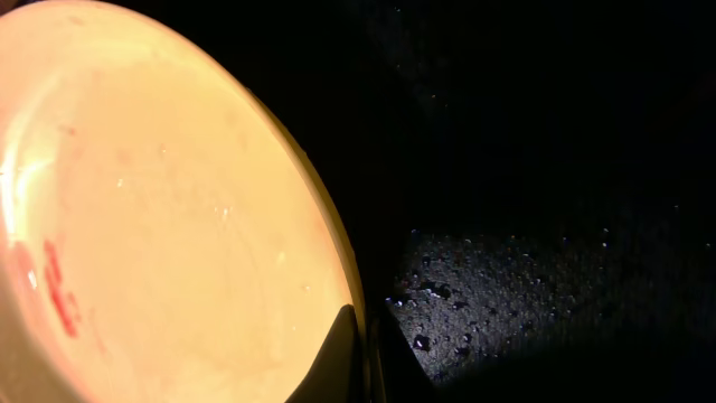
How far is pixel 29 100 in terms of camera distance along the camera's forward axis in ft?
0.440

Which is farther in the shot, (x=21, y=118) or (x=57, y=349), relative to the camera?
(x=57, y=349)

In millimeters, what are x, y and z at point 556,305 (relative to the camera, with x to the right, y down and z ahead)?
(63, 33, 112)

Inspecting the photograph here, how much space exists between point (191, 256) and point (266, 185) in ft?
0.144

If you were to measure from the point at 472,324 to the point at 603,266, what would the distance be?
0.140 ft

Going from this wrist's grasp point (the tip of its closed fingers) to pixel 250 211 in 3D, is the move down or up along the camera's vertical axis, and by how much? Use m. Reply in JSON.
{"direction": "up", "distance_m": 0.031}

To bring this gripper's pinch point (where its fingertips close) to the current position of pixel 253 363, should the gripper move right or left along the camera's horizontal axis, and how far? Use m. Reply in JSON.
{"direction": "left", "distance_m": 0.034}

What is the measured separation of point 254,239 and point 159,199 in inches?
1.65

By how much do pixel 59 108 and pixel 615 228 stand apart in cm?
19.2

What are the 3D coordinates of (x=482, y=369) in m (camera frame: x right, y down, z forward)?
(0.043, 0.057, 0.122)

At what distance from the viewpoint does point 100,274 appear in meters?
0.148

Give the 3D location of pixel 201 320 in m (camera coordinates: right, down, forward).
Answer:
(-0.055, 0.044, 0.131)

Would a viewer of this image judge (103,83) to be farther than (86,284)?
No

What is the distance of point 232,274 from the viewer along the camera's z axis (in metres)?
0.122

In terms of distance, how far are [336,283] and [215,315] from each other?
0.054m

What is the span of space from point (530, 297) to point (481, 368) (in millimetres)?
31

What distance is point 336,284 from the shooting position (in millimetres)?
101

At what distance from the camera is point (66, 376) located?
0.161 metres

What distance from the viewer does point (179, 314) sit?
0.135 metres

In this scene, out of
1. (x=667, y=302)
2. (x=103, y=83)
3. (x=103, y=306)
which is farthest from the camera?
(x=103, y=306)

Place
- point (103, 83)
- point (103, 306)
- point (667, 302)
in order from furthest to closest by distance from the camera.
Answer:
point (103, 306) > point (103, 83) > point (667, 302)

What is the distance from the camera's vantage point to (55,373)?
0.528 feet

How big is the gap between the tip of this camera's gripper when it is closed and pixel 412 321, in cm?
3.7

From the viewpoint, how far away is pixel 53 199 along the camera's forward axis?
147 millimetres

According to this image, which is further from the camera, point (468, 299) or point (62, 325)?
point (62, 325)

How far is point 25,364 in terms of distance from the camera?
0.158 m

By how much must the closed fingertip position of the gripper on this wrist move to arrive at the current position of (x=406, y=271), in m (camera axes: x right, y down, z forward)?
(0.018, -0.011, 0.027)
